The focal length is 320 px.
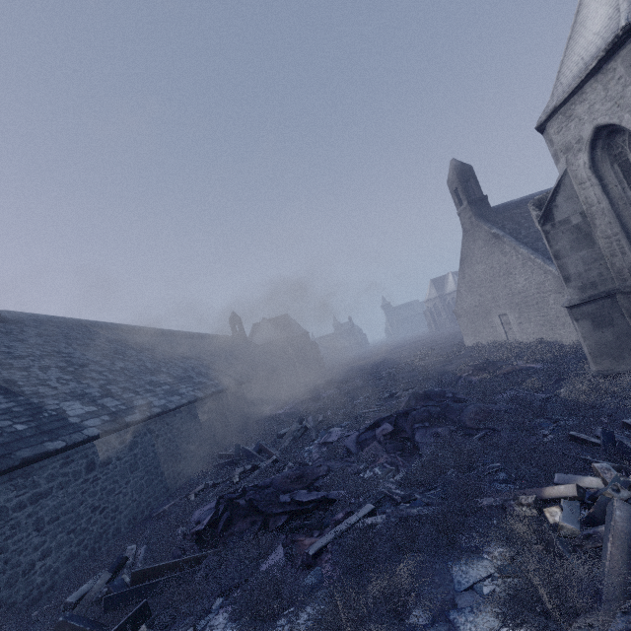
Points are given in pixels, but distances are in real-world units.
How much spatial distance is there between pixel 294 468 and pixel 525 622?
6284 millimetres

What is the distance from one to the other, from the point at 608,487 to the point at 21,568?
989cm

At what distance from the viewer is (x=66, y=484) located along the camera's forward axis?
7.51m

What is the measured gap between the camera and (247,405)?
2184 centimetres

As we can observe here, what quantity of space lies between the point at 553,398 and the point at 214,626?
8929mm

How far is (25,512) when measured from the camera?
6473 millimetres

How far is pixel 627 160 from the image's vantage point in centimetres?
782

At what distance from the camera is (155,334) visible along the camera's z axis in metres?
24.5

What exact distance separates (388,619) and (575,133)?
444 inches

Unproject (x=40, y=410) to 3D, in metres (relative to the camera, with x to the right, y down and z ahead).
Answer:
(-7.32, 2.54, 8.41)

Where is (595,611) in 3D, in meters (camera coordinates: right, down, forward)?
(2.47, 2.62, 2.79)

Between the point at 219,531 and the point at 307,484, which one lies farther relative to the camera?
the point at 307,484

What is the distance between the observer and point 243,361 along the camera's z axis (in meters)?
29.6

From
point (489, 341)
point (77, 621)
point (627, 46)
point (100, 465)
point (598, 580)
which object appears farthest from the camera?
point (489, 341)

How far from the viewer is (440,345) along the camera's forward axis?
35719 millimetres

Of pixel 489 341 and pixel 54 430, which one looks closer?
pixel 54 430

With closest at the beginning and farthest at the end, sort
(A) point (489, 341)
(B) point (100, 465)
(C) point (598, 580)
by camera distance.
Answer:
(C) point (598, 580), (B) point (100, 465), (A) point (489, 341)

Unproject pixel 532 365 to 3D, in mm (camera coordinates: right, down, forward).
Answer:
(8349, 1912, 12117)

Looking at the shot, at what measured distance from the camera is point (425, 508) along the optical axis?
5.09 meters

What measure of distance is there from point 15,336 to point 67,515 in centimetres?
820

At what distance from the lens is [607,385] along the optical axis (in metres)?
7.38

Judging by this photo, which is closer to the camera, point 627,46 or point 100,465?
point 627,46

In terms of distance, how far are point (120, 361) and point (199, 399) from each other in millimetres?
4010
